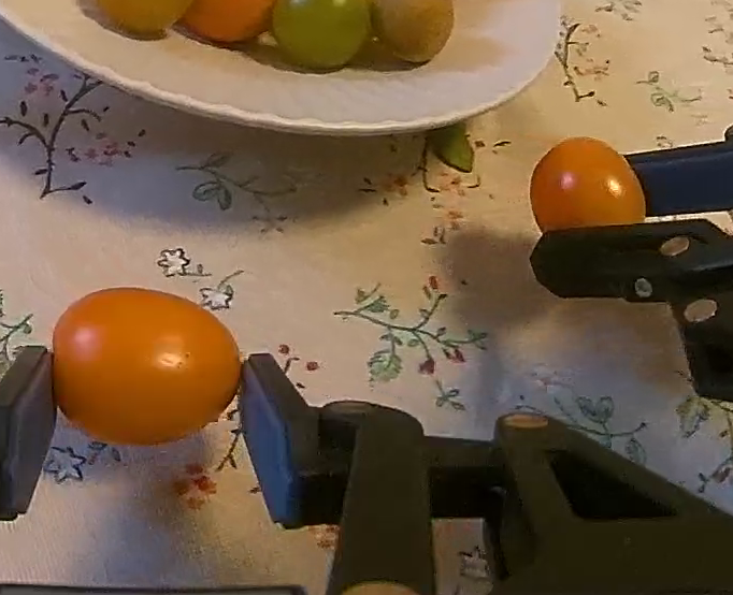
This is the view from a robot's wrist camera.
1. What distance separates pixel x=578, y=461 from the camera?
~0.095 metres.
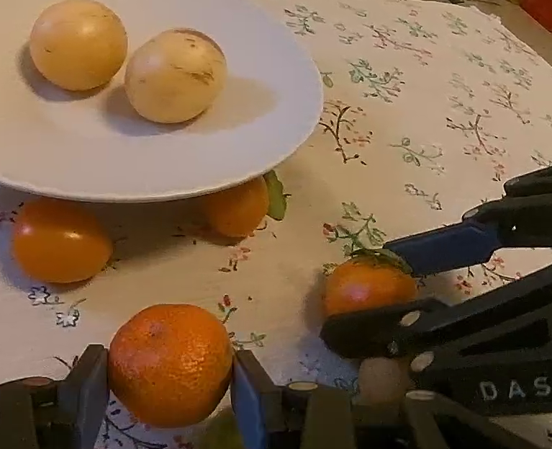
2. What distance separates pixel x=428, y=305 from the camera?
~0.169 metres.
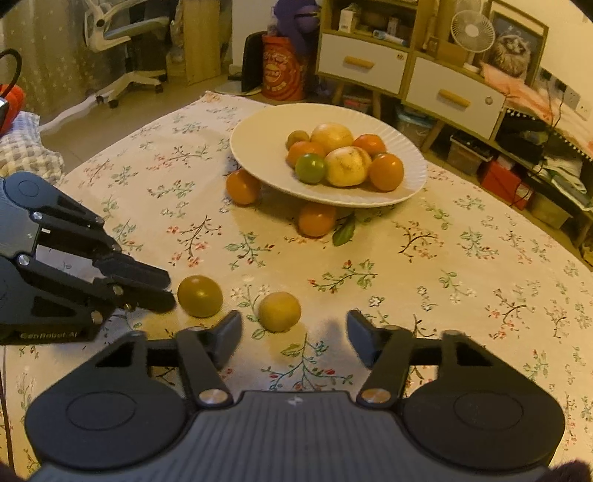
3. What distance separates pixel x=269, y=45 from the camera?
~1.032 metres.
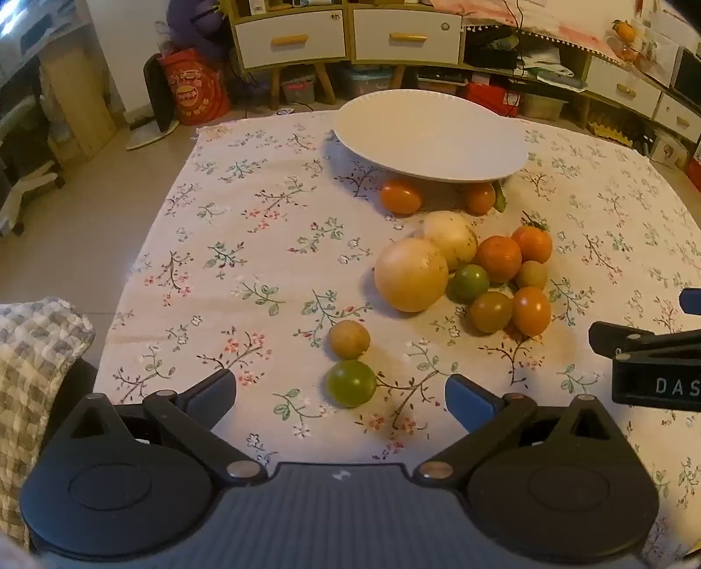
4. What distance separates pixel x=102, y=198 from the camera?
~0.940 metres.
